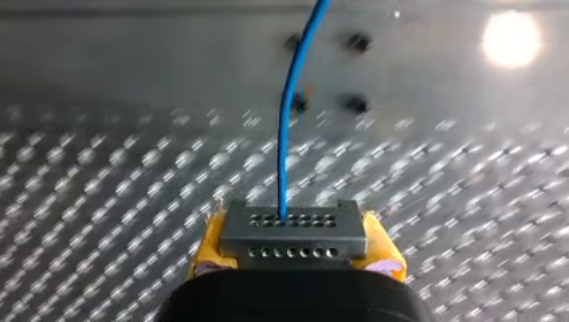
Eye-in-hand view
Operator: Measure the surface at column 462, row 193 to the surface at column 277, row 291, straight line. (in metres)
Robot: 0.168 m
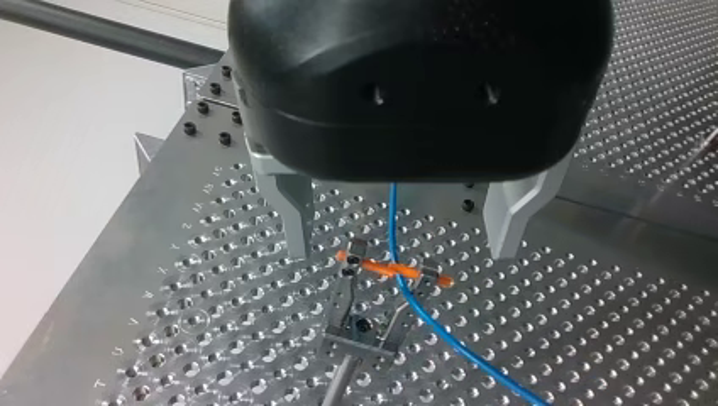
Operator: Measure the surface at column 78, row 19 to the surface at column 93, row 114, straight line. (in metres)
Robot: 0.908 m
